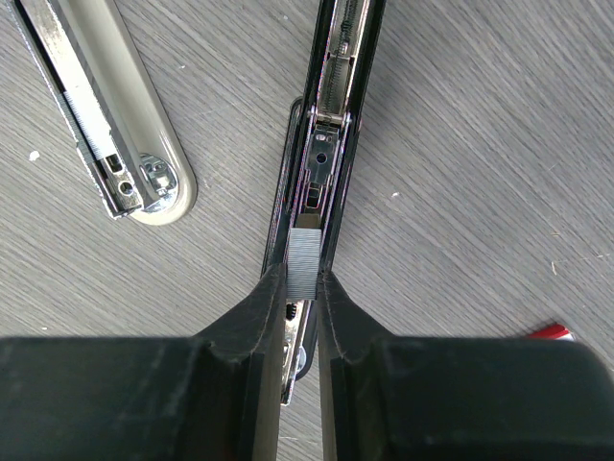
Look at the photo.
So how far is point (99,85) from point (35,260)? (in mm) A rough figure will do. Reply in plain English.
Answer:
Around 107 millimeters.
Guess how far point (37,238) is from the lens. (in mm) A rough figure will do. Reply in plain English.
Answer:
Estimated at 190 millimeters.
Check if point (99,85) is closer to camera than point (535,133). Reply YES or NO.
Answer:
YES
Judge whether point (35,260) lies more than 100 millimeters away from the camera. Reply YES or NO.
Answer:
YES
Could you estimate how far point (63,222) is from the camera? (in mm) A rough figure will do. Reply in plain English.
Answer:
Its depth is about 188 millimeters.
What's the distance from my viewpoint to point (54,27)? (in mm) A rough figure will do. Reply in plain English.
Answer:
Estimated at 135 millimeters.
What distance is point (190,273) from the camera at? (in mm) A rough figure will do. Reply in plain English.
Answer:
Somewhere near 197 millimeters.
